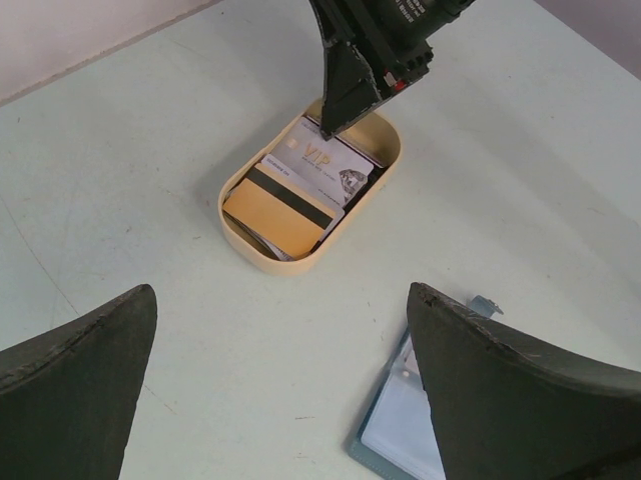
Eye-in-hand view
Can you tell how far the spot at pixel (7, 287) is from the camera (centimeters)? Approx. 34.6cm
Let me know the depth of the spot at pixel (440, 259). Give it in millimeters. Approx. 420mm
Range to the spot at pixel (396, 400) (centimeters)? Approx. 35.1cm
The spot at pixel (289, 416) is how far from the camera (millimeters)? Approx. 344mm
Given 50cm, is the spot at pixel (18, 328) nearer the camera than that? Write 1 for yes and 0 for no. 1
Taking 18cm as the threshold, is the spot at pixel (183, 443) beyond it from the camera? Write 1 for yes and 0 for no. 1
